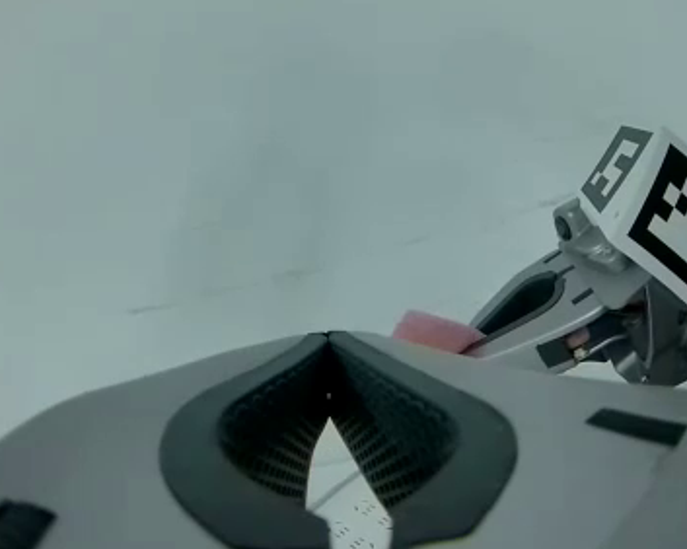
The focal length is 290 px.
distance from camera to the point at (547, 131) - 18.1 inches
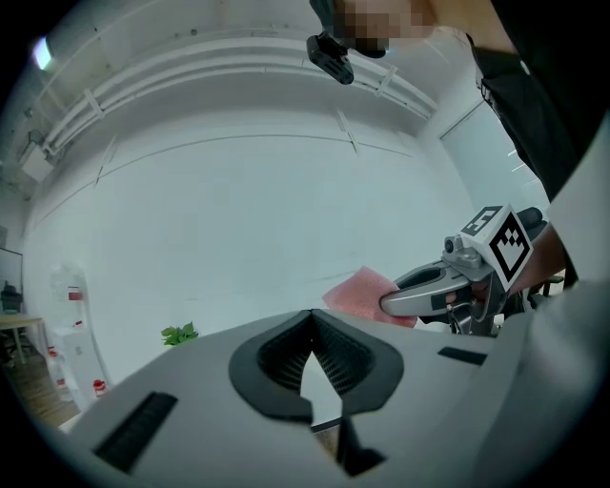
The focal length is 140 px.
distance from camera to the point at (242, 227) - 29.6 inches
